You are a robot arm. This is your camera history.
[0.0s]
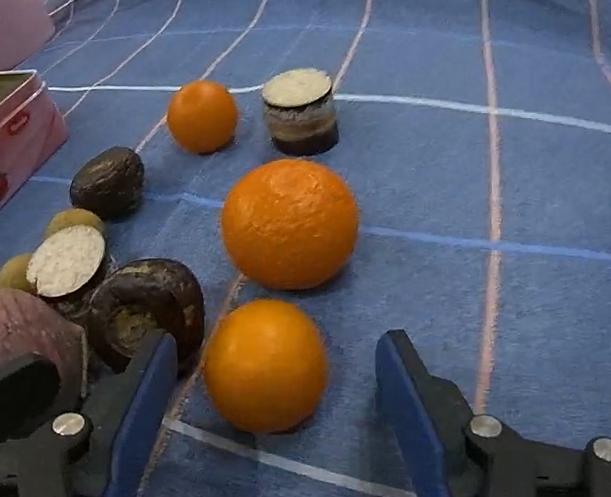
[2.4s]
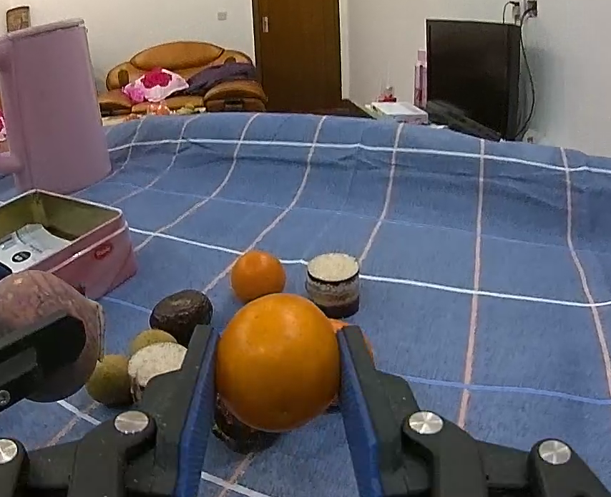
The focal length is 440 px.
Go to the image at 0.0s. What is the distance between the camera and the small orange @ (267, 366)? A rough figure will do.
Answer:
4 inches
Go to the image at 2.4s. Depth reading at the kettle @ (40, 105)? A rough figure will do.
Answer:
17 inches
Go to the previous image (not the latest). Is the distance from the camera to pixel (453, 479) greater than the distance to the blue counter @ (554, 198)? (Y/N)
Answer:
N
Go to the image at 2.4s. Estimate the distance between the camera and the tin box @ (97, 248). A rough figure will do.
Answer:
11 inches
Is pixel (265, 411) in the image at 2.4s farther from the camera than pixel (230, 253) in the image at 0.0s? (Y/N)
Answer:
N
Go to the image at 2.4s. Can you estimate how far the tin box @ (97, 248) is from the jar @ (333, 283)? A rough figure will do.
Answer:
7 inches
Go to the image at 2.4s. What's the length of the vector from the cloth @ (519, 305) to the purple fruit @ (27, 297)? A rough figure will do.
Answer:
11 inches
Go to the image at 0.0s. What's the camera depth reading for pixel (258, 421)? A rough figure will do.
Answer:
4 inches
